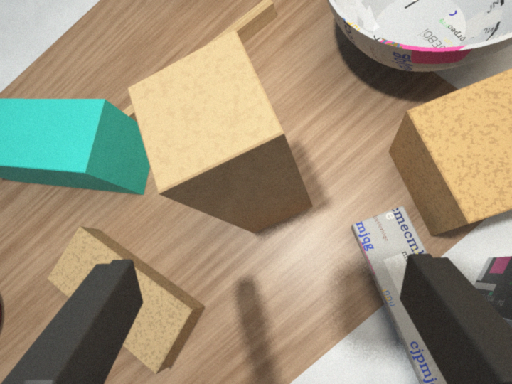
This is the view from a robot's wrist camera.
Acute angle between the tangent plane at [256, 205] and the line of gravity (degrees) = 0°
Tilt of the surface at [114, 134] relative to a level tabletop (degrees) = 90°
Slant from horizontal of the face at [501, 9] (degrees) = 54°
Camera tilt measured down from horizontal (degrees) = 70°
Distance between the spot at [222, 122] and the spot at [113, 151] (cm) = 16.0 cm
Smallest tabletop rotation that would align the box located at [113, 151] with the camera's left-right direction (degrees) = 9°
